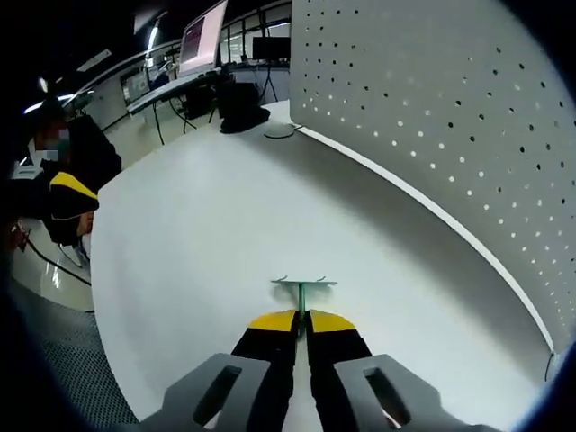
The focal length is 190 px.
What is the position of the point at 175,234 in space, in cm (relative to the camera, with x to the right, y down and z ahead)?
(-12.4, 1.3, 16.1)

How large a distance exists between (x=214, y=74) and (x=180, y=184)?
361 mm

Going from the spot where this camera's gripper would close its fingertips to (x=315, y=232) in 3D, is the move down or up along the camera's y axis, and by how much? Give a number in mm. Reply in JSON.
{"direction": "up", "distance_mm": 45}

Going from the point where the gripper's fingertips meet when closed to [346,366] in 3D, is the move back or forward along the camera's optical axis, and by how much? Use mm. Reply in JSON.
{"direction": "back", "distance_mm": 78}

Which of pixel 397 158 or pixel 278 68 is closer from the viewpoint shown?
pixel 397 158

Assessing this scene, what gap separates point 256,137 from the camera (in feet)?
0.95

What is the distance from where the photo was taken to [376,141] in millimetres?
204

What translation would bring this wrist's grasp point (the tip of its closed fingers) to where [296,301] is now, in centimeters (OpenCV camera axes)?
(-1.3, 0.2, -0.1)

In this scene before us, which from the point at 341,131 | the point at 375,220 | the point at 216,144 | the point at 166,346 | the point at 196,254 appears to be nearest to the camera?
the point at 166,346

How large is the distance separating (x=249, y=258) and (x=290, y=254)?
0.109ft

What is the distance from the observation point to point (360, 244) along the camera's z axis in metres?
0.16

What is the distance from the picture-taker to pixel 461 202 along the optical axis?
0.494 feet

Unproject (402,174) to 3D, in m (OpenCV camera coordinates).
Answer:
(0.124, -0.056, 0.200)

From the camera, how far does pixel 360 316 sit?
11.9 cm

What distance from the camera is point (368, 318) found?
0.12m

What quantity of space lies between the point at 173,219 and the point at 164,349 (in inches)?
5.25

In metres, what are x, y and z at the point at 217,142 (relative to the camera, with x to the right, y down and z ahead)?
(-0.139, -0.133, 0.281)

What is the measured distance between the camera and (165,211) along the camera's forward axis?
0.590 feet

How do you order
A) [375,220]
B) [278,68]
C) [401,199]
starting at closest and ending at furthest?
[375,220] → [401,199] → [278,68]

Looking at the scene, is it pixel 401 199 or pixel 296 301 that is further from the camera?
pixel 401 199

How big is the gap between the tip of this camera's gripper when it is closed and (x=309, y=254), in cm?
3.8

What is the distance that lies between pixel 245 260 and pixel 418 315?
147 mm

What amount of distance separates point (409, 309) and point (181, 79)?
0.75m

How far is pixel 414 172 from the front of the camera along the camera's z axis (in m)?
0.18

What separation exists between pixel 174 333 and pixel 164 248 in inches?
3.28

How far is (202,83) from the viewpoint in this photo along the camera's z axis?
0.36 metres

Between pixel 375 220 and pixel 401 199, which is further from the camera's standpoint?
pixel 401 199
